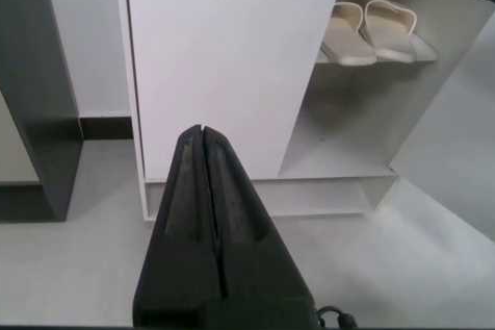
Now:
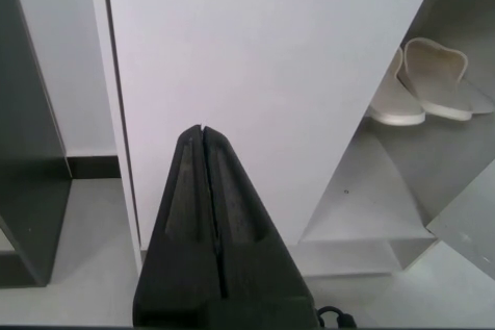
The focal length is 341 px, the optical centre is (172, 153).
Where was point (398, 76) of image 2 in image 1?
[360, 31]
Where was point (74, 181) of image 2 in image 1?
[85, 142]
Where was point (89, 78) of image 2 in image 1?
[101, 44]
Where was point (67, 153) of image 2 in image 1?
[79, 114]
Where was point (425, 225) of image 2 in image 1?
[387, 164]
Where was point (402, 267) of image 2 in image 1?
[373, 207]
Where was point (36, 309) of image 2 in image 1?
[55, 241]
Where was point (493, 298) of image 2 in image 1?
[451, 233]
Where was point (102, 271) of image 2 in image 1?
[111, 211]
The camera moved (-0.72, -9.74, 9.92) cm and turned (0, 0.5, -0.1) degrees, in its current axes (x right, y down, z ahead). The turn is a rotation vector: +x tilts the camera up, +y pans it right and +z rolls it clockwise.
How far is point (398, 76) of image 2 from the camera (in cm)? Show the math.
In image 1: (360, 31)
Lens distortion: small
Without the rotation = (360, 31) rotated by (0, -0.5, 0.1) degrees = (356, 32)
Shift in y = 32 - 76 = -44 px
Pixels from centre = 32 - 153 = -121 px
Depth = (focal length * move down - pixels from centre * move ahead) / shift = (341 * (-9.74) - (-121) * 9.92) / (-44) = (-3321.34 - (-1200.32)) / (-44) = -2121.02 / (-44) = 48.2 cm
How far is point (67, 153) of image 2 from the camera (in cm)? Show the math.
In image 1: (79, 114)
Lens distortion: small
Without the rotation = (79, 114) rotated by (0, -0.5, 0.1) degrees = (76, 114)
Shift in y = 114 - 153 = -39 px
Pixels from centre = 114 - 153 = -39 px
Depth = (focal length * move down - pixels from centre * move ahead) / shift = (341 * (-9.74) - (-39) * 9.92) / (-39) = (-3321.34 - (-386.88)) / (-39) = -2934.46 / (-39) = 75.2 cm
